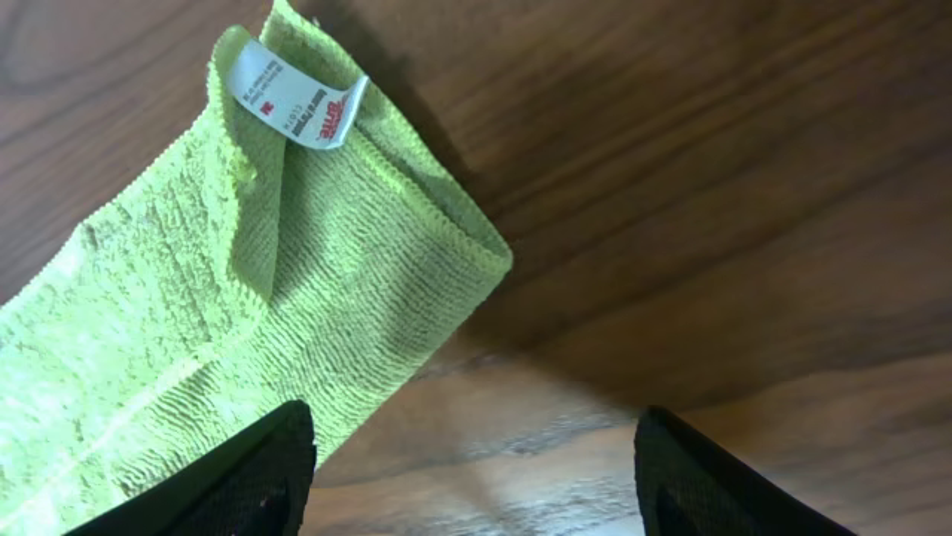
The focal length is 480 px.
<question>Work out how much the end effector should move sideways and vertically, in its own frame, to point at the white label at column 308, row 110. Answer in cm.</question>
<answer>left: 4.2 centimeters, up: 5.6 centimeters</answer>
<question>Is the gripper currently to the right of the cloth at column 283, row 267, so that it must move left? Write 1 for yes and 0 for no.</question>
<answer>1</answer>
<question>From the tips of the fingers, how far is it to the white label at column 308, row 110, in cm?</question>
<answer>9.0 centimeters</answer>
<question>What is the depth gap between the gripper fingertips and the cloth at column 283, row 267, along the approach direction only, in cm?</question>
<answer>5.5 centimeters</answer>
